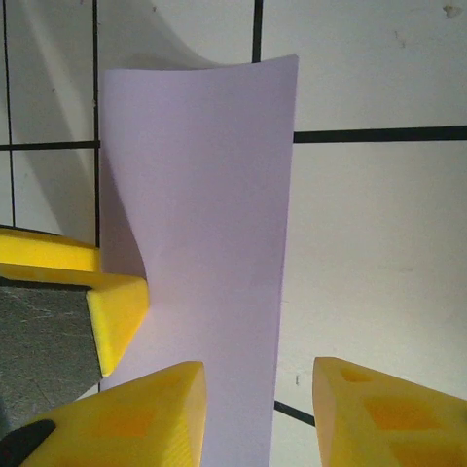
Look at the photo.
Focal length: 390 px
Input: If the hand keeps moving straight where it points, how far until the fingertips are level with the lavender paper sheet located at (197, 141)? Roughly is fine. Tell me briefly.
Output: About 91 mm.
Input: Determine the left-right offset of the lavender paper sheet from the fingertips. Roughly is fine. Tell me briefly.
Output: My estimate is 23 mm to the left.
Input: In the image seen by the wrist camera, must the arm shift upward or downward to aim at the lavender paper sheet? Tell me briefly.
Output: Should be up.
